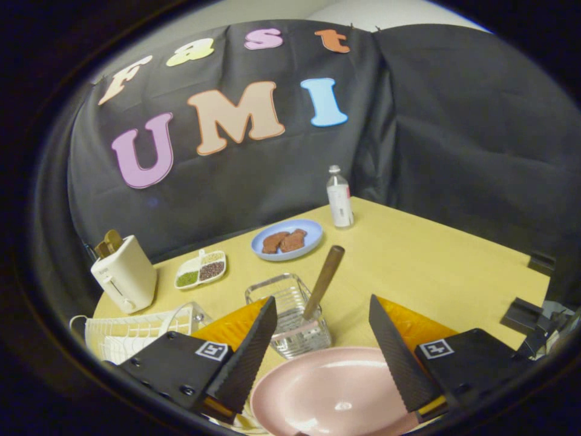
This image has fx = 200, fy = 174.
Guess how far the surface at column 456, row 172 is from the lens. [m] Roughly 0.66 metres.
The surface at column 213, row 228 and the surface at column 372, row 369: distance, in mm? Around 803 millimetres.
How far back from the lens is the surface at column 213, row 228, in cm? Around 82 centimetres.
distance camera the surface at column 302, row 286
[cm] Approximately 24 centimetres.
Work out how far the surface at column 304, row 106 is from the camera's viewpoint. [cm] Around 77 centimetres.
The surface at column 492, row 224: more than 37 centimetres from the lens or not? yep
